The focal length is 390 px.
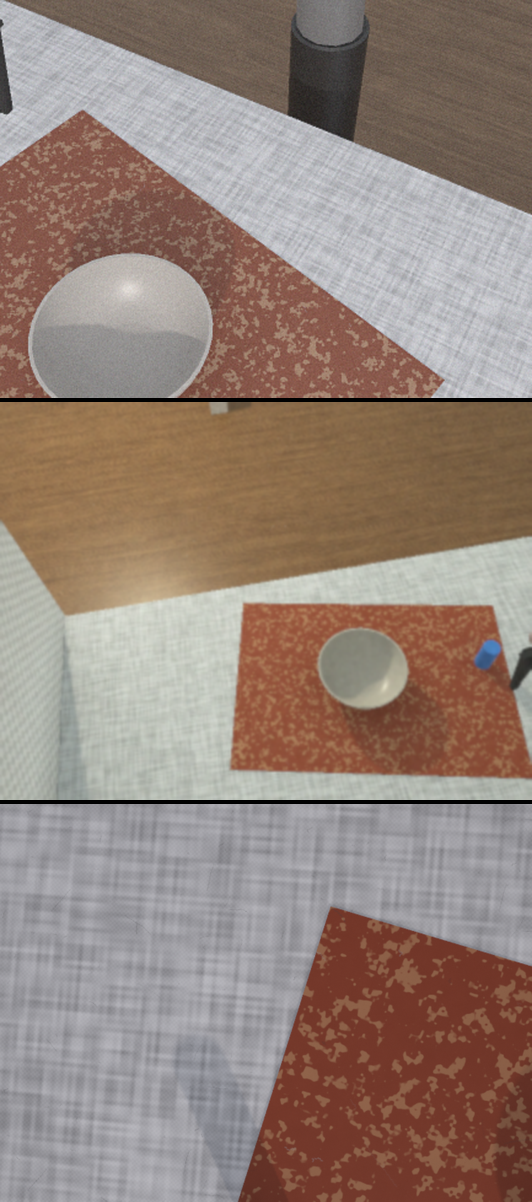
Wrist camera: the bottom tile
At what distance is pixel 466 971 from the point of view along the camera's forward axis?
204 millimetres

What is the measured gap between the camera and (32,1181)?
0.21m

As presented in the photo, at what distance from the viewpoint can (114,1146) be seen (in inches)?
8.37

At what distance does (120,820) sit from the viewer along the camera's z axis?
0.700ft

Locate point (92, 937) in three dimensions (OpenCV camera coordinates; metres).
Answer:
(-0.095, -0.035, 0.214)

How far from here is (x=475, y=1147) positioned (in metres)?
0.20

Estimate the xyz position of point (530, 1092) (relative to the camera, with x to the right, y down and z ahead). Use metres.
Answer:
(0.136, 0.046, 0.202)

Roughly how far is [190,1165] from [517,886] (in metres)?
0.23

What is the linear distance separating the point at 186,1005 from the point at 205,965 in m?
0.02

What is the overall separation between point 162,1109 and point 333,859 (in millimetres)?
162

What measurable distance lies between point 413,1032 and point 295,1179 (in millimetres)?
99

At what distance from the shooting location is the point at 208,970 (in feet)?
0.69

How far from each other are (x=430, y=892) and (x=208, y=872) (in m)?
0.12

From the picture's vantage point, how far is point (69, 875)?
8.45 inches

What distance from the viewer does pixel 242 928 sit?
0.690ft

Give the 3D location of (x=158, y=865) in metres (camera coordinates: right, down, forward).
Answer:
(-0.058, -0.074, 0.212)

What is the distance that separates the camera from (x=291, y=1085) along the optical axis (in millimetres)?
208
